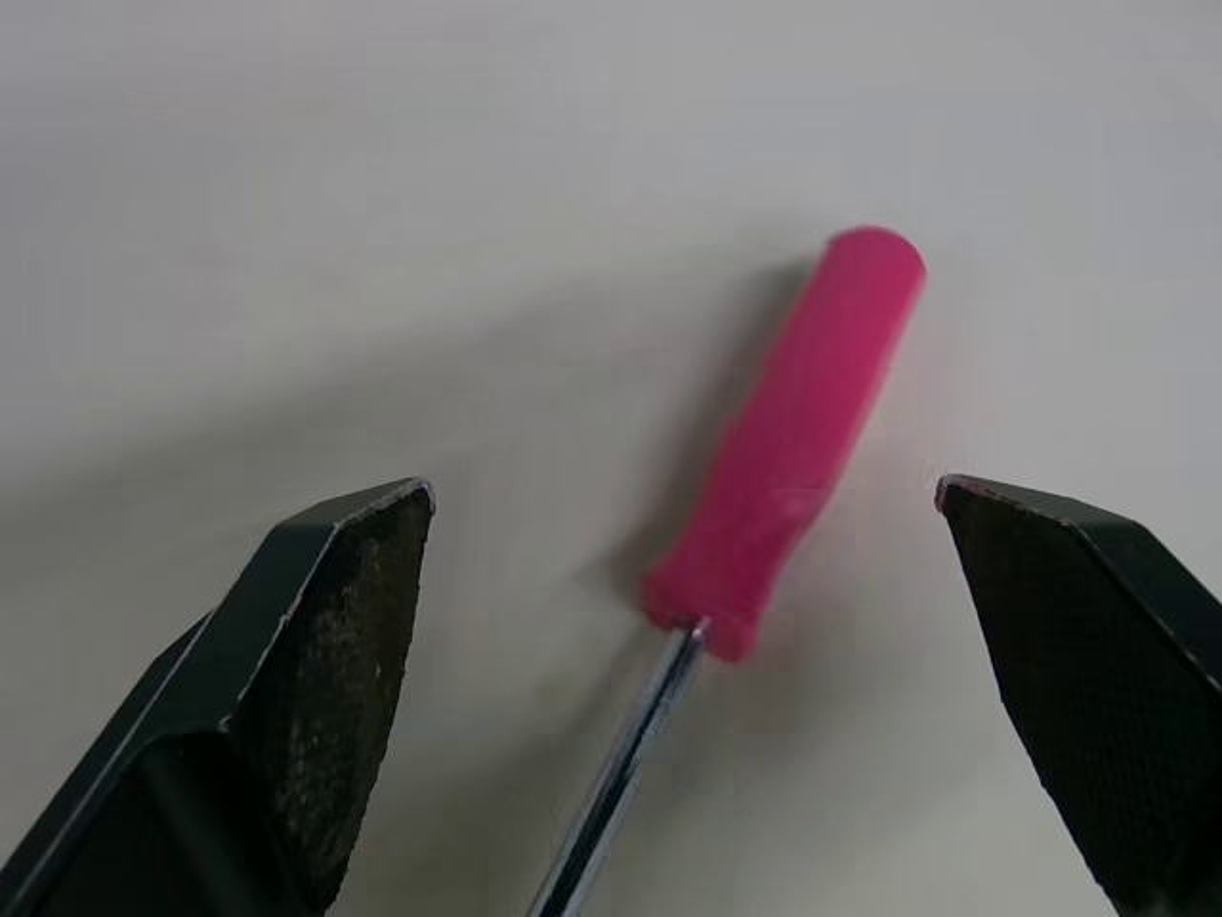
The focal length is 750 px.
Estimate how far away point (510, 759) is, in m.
0.102
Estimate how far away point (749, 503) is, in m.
0.117
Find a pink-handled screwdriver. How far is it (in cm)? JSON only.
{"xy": [787, 442], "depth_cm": 12.3}
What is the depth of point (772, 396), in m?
0.130
